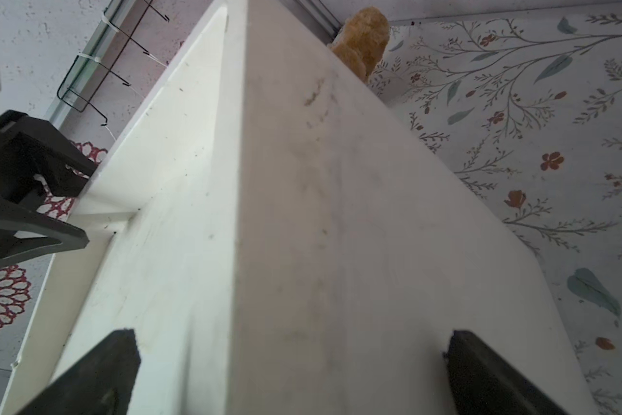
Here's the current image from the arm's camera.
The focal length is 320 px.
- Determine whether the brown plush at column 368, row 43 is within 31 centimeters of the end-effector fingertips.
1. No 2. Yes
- 1. No
